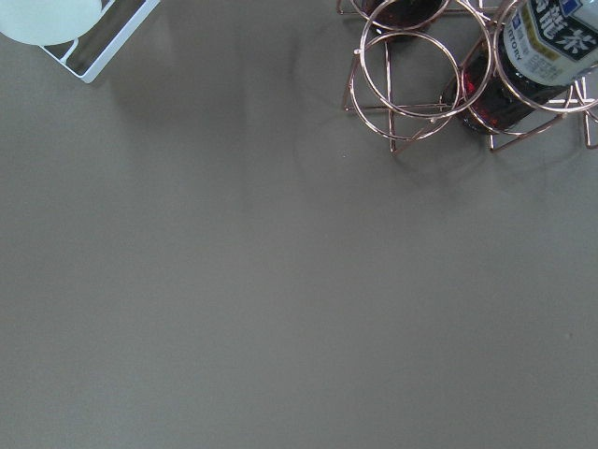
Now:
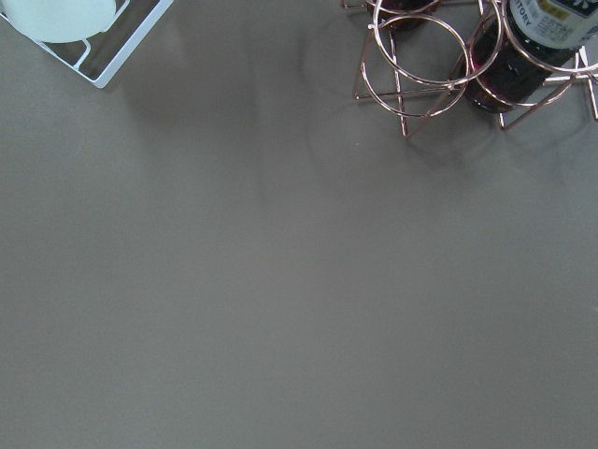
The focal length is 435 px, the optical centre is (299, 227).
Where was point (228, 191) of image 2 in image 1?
[211, 196]
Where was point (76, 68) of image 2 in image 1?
[62, 62]
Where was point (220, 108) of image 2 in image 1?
[208, 111]
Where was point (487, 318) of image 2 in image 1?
[459, 338]
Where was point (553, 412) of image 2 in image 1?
[515, 432]
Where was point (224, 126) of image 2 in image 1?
[211, 130]
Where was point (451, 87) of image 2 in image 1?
[434, 121]
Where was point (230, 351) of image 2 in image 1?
[205, 354]
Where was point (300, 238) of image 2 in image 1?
[280, 248]
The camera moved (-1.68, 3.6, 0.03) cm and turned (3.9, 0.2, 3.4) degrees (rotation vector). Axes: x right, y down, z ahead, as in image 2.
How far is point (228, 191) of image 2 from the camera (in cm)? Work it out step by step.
In image 1: (211, 196)
Lens distortion: small
Without the rotation = (211, 196) rotated by (-3.9, -0.2, -3.4) degrees = (209, 231)
Parallax in y = 231 - 191 = 40 px
Pixels from centre = 231 - 227 = 4 px
Depth = (focal length · move down - pixels from centre · move ahead) / parallax = (435 · 3.6 - 4 · 0.03) / 40 = (1566 - 0.12) / 40 = 1565.88 / 40 = 39.1 cm
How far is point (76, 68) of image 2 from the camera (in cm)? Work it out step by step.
In image 1: (62, 62)
Lens distortion: small
Without the rotation = (62, 62) rotated by (-3.9, -0.2, -3.4) degrees = (57, 109)
Parallax in y = 109 - 68 = 41 px
Pixels from centre = 109 - 227 = -118 px
Depth = (focal length · move down - pixels from centre · move ahead) / parallax = (435 · 3.6 - (-118) · 0.03) / 41 = (1566 - (-3.54)) / 41 = 1569.54 / 41 = 38.3 cm
